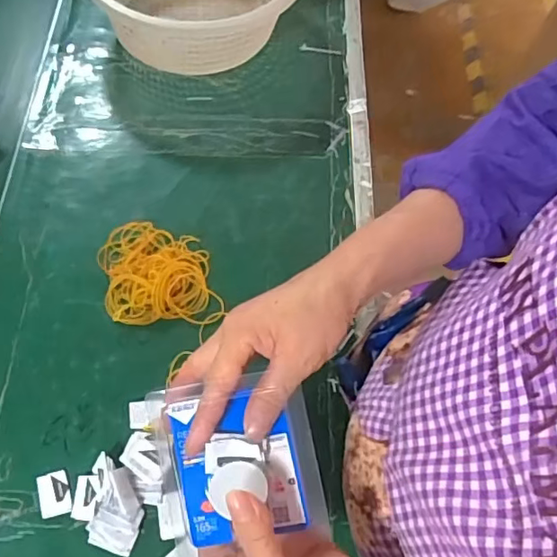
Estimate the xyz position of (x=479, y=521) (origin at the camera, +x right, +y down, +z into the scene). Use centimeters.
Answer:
(8.8, 11.0, 25.8)

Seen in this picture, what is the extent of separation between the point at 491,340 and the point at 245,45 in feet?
1.683

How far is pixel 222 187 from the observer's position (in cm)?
61.9

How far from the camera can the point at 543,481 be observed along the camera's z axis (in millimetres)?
235

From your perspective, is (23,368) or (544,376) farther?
(23,368)

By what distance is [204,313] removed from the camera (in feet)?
1.810

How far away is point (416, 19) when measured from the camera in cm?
205.6

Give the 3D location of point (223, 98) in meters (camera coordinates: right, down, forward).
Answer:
(-0.074, -0.230, 0.690)

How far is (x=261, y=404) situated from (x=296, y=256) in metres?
0.299

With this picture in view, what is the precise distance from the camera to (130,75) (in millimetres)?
692

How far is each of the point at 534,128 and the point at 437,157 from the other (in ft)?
0.186

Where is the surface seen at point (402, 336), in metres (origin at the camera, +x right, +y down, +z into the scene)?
(0.098, 0.048, 0.466)

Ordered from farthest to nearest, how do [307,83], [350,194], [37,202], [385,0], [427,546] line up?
[385,0], [307,83], [350,194], [37,202], [427,546]

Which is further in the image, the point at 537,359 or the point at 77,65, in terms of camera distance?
the point at 77,65

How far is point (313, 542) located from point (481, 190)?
243 millimetres

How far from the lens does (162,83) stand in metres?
0.692

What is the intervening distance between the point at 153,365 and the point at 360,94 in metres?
0.439

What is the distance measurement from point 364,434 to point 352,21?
59.8 centimetres

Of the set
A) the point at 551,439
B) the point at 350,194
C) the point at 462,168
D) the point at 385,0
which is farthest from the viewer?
the point at 385,0

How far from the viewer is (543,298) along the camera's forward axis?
26.7 centimetres

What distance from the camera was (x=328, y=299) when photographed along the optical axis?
1.107 ft

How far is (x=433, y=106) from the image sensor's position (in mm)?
1905

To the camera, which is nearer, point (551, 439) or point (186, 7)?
point (551, 439)
